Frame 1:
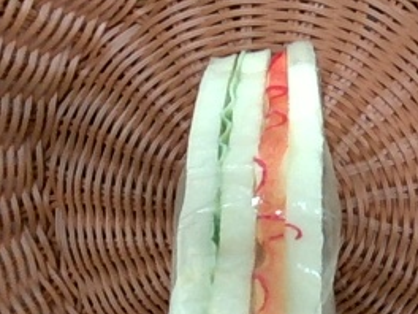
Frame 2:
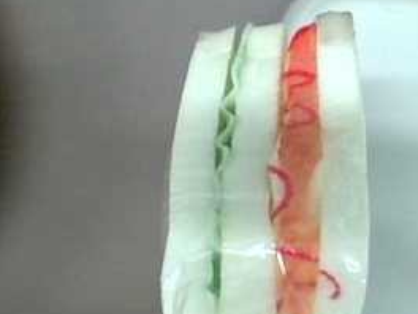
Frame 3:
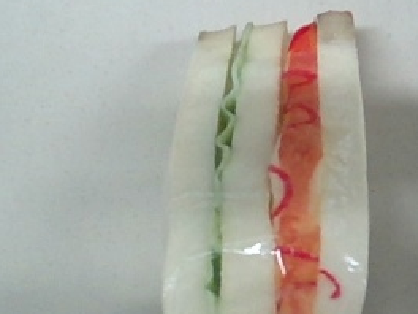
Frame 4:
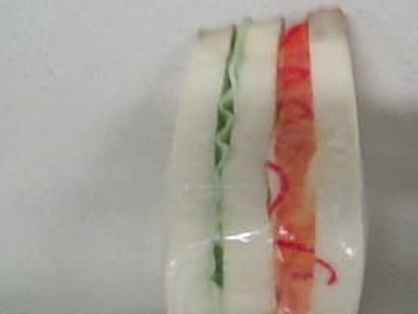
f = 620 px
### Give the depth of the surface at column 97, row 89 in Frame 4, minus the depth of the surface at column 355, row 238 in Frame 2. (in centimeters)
7.7

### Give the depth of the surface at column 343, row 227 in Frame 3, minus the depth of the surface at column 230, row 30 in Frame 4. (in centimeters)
-5.8

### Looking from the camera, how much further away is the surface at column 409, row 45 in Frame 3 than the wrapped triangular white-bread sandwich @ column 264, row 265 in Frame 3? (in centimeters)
6.7

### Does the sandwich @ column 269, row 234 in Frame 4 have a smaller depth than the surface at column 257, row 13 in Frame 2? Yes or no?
Yes.

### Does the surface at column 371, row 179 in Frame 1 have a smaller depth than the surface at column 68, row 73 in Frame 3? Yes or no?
No.

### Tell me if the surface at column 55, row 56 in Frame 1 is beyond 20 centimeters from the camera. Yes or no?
Yes.

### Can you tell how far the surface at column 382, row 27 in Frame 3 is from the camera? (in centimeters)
20.4

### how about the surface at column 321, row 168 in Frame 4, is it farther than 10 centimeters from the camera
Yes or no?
Yes.

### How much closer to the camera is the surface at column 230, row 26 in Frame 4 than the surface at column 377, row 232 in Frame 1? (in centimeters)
6.9

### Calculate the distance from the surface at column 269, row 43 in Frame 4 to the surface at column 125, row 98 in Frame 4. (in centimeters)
5.4

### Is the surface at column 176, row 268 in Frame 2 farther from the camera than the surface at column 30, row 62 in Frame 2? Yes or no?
No.

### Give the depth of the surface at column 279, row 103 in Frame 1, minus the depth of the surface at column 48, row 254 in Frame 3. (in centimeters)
-3.2

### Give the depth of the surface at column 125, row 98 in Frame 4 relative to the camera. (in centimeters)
21.1

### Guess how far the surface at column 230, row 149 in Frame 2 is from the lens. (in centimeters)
15.8

